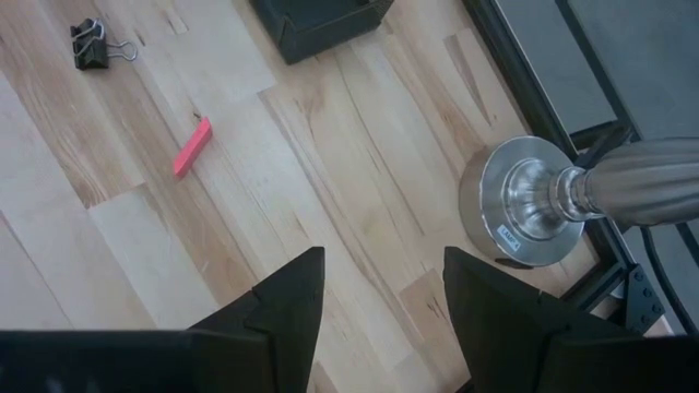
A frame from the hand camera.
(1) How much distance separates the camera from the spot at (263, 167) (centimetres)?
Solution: 29.8 centimeters.
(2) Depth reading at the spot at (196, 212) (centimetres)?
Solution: 27.8 centimeters.
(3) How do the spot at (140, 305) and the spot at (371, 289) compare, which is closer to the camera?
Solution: The spot at (140, 305).
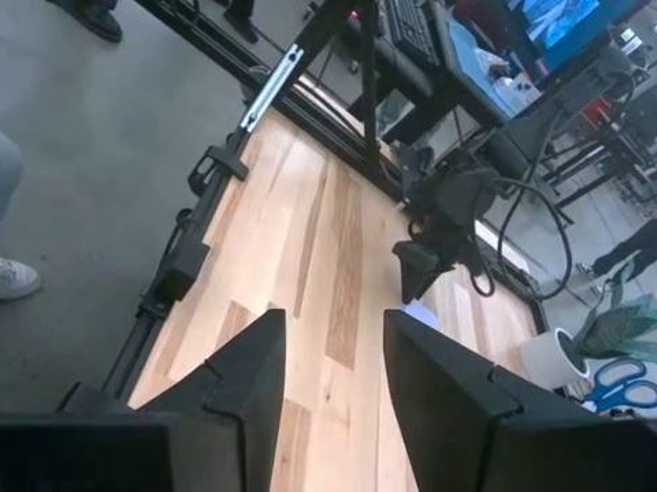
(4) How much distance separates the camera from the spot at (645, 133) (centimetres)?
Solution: 383.7 centimeters.
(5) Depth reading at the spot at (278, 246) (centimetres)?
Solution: 56.8 centimeters.
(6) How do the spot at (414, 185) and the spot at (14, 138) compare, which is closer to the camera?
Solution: The spot at (414, 185).
